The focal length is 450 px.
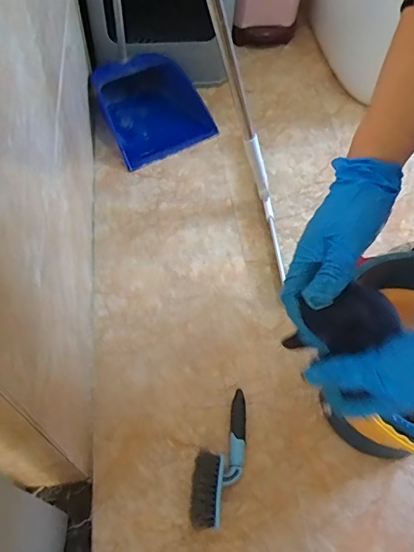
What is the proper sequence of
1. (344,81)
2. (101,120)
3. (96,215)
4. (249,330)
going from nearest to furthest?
1. (249,330)
2. (96,215)
3. (101,120)
4. (344,81)

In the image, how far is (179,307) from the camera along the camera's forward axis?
2.728 ft

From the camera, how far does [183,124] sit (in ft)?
3.60

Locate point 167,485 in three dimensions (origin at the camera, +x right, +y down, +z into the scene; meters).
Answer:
(-0.058, 0.310, 0.667)

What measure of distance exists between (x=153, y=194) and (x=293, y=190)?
0.31 metres

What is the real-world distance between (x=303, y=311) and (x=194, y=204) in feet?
2.07

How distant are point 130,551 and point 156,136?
840 mm

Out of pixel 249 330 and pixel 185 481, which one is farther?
pixel 249 330

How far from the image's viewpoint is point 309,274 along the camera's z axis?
1.191 ft

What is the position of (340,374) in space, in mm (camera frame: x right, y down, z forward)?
(102, 75, 347)

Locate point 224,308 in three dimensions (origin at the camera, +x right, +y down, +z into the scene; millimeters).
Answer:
(33, 61, 837)

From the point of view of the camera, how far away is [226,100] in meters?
1.15

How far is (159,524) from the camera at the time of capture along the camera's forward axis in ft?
2.10

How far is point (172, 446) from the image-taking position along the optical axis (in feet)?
2.29

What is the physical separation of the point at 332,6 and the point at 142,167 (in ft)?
2.37

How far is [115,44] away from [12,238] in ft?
2.78

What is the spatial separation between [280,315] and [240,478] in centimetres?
29.1

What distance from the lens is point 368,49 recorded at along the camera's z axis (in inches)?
46.13

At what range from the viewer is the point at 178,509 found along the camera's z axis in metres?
0.65

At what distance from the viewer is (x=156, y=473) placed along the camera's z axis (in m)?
0.68

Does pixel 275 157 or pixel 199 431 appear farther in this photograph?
pixel 275 157

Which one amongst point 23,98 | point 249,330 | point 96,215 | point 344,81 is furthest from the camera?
point 344,81
